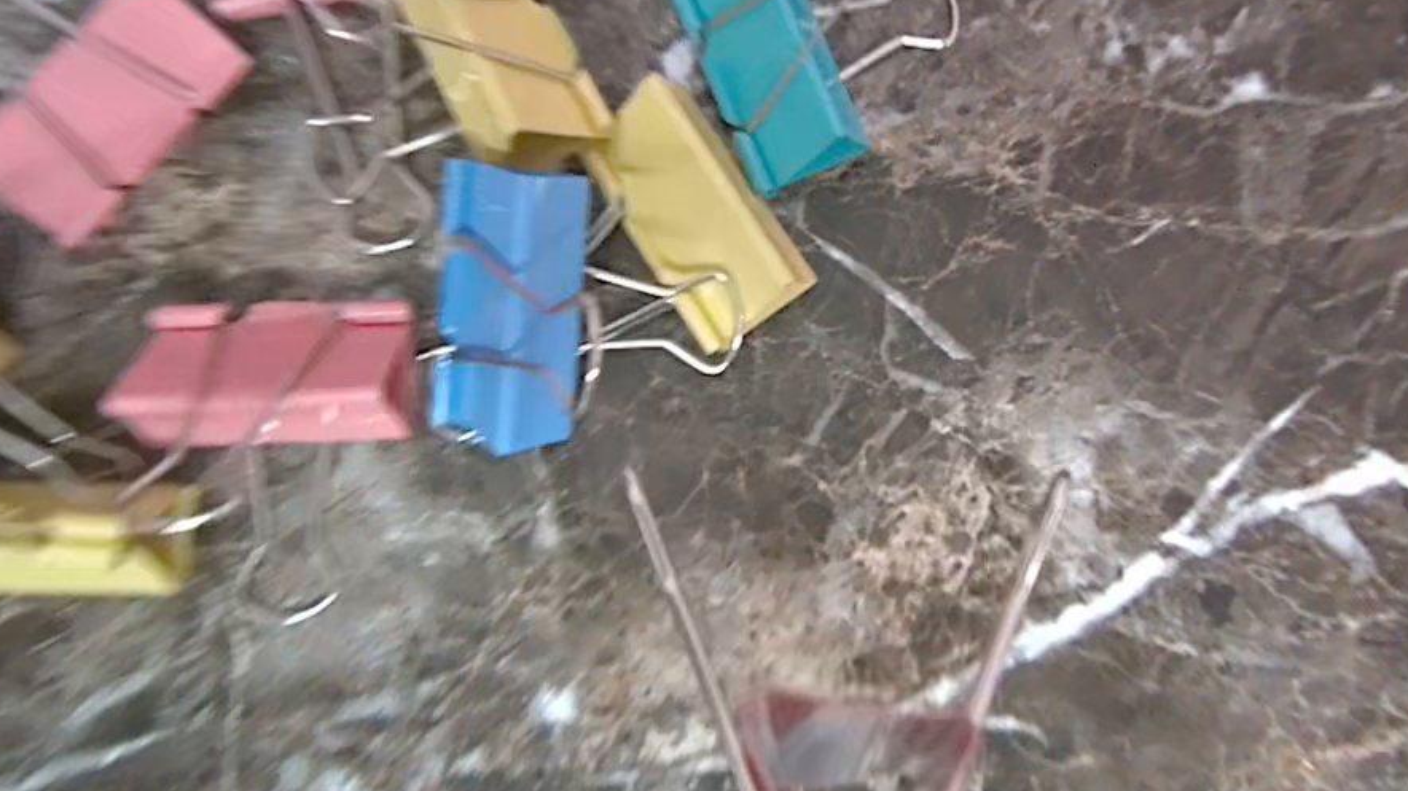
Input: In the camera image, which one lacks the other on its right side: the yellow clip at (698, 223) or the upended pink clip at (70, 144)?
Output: the yellow clip
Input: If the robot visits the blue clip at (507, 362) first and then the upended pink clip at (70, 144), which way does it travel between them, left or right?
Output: left
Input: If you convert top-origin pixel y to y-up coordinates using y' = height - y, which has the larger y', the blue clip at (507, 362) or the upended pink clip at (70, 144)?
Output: the upended pink clip
